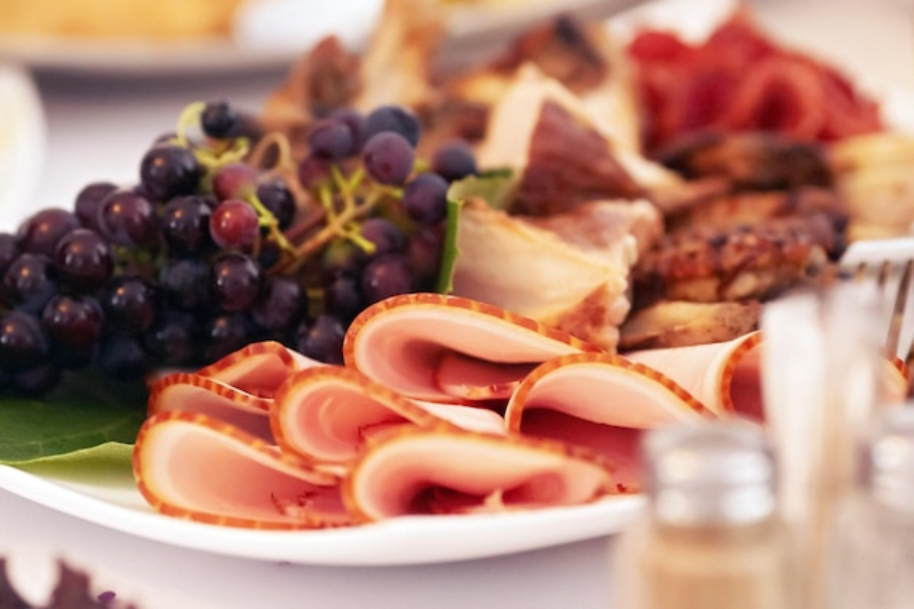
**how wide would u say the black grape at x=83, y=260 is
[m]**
0.02 meters

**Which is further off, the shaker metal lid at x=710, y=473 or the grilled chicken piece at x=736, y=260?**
The grilled chicken piece

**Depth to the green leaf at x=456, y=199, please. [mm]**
632 millimeters

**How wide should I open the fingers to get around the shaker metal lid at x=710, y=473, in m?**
0.03 meters

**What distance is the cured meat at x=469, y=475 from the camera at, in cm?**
52 centimeters

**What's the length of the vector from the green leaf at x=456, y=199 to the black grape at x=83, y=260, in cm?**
13 centimeters

